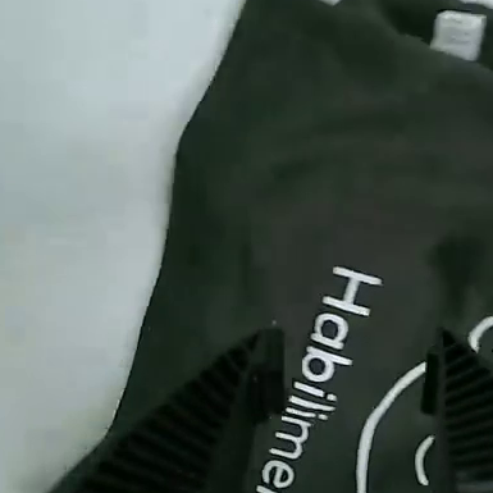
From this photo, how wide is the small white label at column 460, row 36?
18 mm
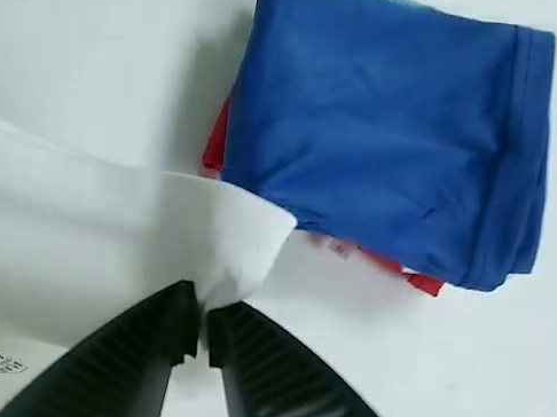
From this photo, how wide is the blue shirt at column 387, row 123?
165 mm
